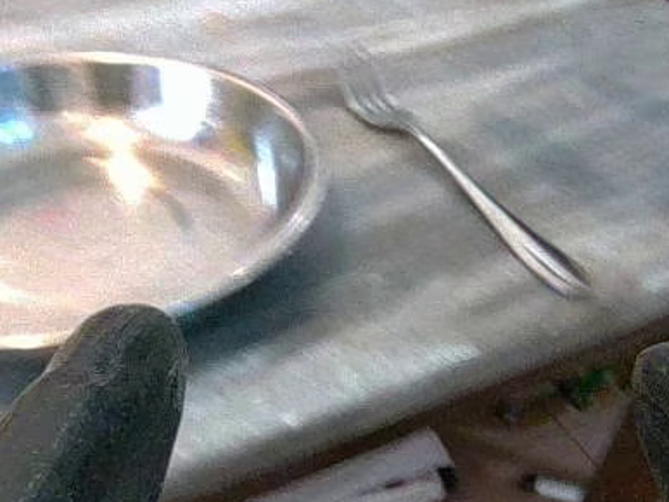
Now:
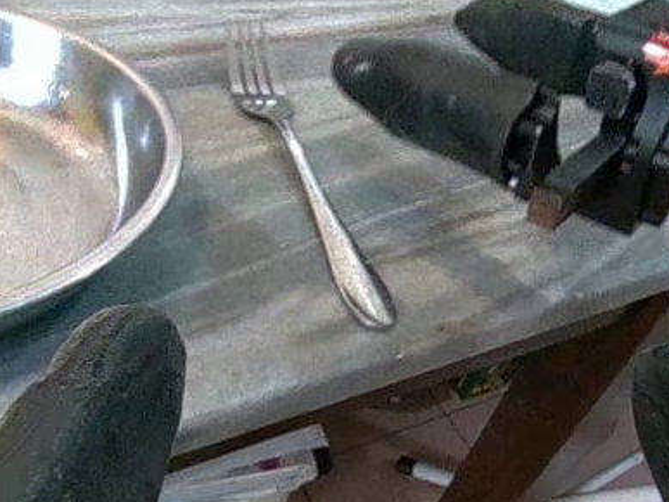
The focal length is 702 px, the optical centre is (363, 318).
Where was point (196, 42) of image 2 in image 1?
[312, 70]
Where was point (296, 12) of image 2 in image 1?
[396, 32]
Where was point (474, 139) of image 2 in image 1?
moved
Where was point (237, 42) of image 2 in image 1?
[346, 64]
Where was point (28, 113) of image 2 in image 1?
[180, 144]
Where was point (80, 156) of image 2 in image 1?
[231, 178]
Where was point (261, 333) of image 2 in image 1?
[417, 318]
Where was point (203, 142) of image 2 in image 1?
[334, 156]
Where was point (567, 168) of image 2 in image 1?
moved
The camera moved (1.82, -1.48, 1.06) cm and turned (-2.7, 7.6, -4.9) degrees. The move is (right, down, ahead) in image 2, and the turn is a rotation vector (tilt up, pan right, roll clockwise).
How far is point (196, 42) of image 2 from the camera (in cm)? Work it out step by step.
Match in image 1: (312, 70)
Lens distortion: small
Without the rotation = (312, 70) rotated by (2.7, -7.6, 4.9) degrees = (239, 20)
Parallax in x = 239 - 196 = 43 px
Pixels from centre = 239 - 363 = -124 px
Depth = (focal length * move right - pixels from centre * move ahead) / parallax = (702 * 1.82 - (-124) * 1.06) / 43 = (1277.64 - (-131.44)) / 43 = 1409.08 / 43 = 32.8 cm
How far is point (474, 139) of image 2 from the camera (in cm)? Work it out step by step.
Match in image 1: it moved, so can't triangulate
Depth: about 19.6 cm
